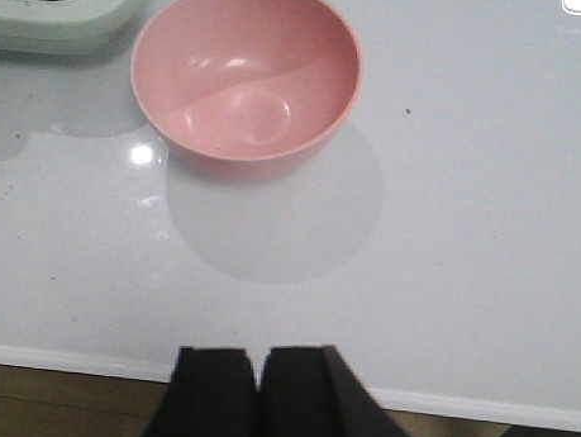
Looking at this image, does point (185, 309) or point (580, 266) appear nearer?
point (185, 309)

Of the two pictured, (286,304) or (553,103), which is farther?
(553,103)

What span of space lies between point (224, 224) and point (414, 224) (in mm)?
115

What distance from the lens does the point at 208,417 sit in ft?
0.286

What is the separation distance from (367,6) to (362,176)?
145 mm

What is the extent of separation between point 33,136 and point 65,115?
0.025 metres

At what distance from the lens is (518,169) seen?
40.5cm

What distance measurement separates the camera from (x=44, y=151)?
395mm

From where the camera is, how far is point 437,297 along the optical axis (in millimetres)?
363

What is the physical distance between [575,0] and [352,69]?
0.207 metres

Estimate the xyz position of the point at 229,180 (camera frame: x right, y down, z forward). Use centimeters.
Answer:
(-3.8, -2.4, 39.3)

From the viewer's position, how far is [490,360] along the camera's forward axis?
34.7 centimetres

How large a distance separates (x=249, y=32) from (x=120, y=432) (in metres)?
0.888

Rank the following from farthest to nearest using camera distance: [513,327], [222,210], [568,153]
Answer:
[568,153], [222,210], [513,327]

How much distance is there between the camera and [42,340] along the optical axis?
0.339 metres

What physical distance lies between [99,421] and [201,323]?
0.849 m

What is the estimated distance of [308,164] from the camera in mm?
400

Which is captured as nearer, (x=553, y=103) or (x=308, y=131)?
(x=308, y=131)

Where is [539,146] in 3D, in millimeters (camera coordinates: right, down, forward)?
(158, -46, 414)

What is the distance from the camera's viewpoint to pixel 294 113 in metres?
0.402

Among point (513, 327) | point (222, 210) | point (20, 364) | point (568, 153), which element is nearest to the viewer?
point (20, 364)

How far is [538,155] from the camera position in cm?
41.0

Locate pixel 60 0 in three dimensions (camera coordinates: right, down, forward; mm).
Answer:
(-141, -133, 376)
